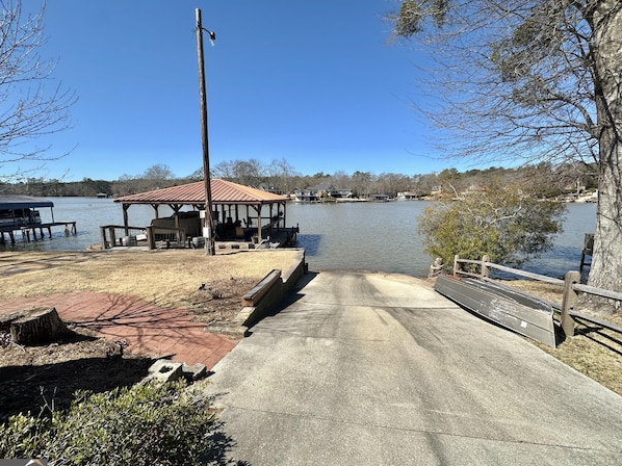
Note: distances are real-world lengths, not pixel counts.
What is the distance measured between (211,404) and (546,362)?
411cm

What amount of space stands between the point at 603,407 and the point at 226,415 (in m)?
3.66

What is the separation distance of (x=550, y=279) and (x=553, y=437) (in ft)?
11.4

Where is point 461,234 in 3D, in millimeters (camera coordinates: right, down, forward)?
(6304, 75, 12662)

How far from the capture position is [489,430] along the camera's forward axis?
2565mm

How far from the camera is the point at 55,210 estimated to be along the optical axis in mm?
67038

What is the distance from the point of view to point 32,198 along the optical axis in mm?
31909

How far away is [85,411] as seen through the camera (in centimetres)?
183

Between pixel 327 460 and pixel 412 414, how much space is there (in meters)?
0.97

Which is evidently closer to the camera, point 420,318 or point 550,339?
point 550,339

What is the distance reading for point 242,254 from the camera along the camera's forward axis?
12.5 metres

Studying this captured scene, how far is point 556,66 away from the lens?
5163 mm

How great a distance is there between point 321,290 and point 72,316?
5.54 m

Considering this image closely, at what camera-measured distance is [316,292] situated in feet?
26.5

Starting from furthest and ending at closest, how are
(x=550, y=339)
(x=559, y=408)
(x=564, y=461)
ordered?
(x=550, y=339) > (x=559, y=408) > (x=564, y=461)

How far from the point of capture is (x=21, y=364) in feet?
9.98

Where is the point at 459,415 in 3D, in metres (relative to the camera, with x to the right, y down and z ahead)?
(1.35, 1.67, 2.74)

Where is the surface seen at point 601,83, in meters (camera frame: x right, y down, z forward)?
(5.06, -2.60, 5.31)

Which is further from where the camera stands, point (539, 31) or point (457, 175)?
point (457, 175)

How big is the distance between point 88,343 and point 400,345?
4168 millimetres

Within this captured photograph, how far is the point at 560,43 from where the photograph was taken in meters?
4.81

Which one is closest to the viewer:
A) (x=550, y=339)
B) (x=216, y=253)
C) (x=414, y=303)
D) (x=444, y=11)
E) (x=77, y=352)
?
(x=77, y=352)

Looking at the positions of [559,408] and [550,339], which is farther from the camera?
[550,339]
